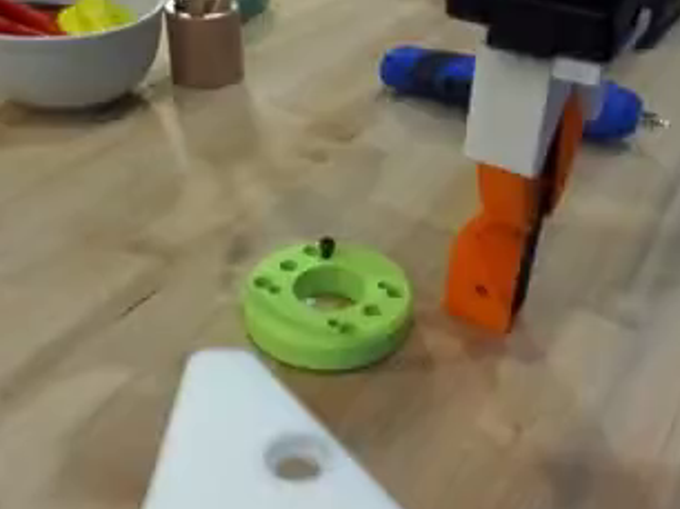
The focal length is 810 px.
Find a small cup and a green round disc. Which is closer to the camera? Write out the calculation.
Small cup: pixel (205, 38), depth ≈ 63.1 cm
Green round disc: pixel (327, 307), depth ≈ 43.7 cm
Compare the depths: 43.7 < 63.1
Closer to the camera: green round disc
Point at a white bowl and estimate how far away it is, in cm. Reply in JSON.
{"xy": [56, 72], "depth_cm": 55.9}
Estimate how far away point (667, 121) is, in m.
0.653
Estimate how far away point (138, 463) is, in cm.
35.2
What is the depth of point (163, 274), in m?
0.457
